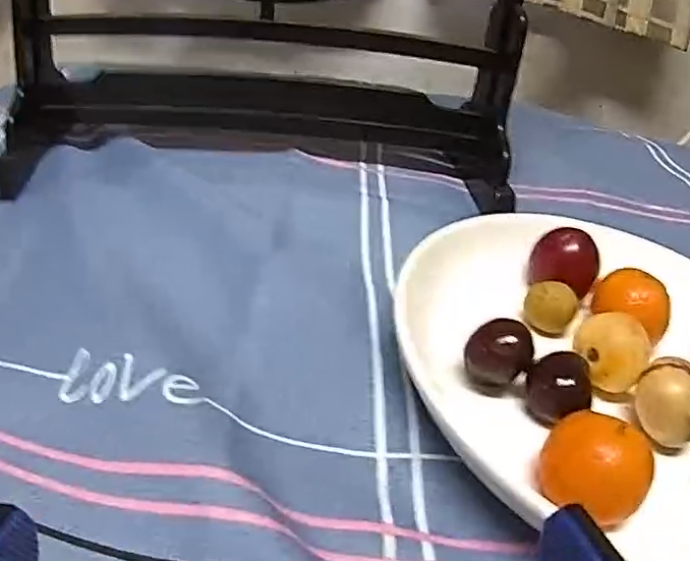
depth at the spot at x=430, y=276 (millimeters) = 302
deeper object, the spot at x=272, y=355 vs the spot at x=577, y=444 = spot at x=272, y=355
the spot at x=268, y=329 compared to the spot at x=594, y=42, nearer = spot at x=268, y=329
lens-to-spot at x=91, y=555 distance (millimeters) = 177
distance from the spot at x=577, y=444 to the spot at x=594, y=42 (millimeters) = 1042
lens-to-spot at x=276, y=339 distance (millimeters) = 283
